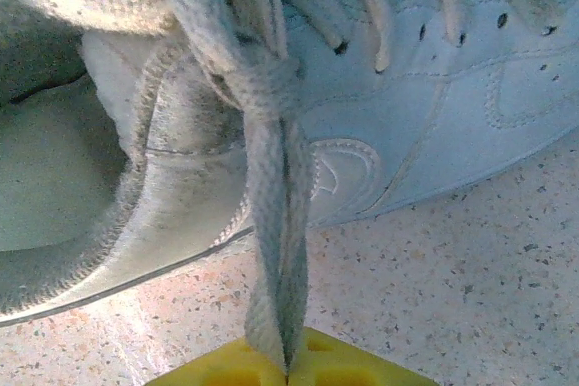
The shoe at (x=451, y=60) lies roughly 8.2 centimetres from the fingertips.
